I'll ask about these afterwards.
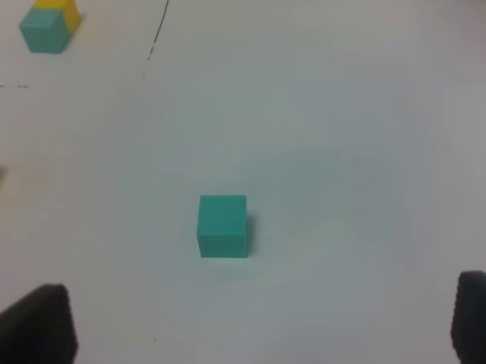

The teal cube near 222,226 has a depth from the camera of 37.7cm.
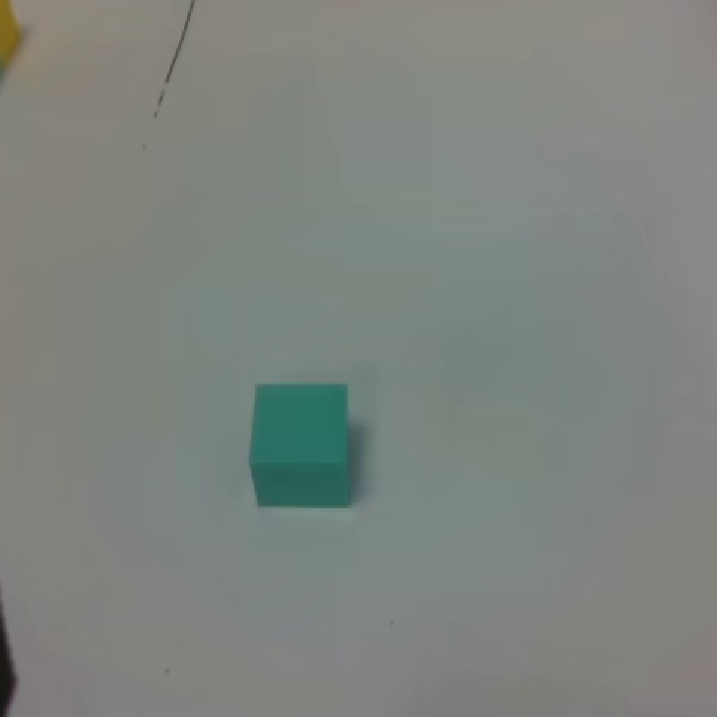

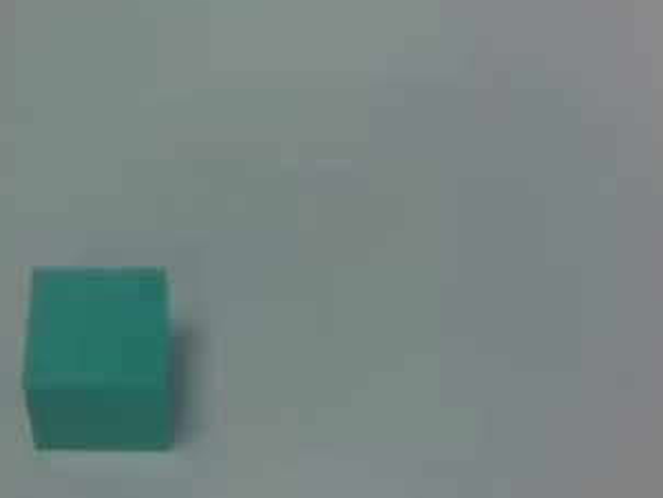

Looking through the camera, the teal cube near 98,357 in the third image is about 37.8cm away.
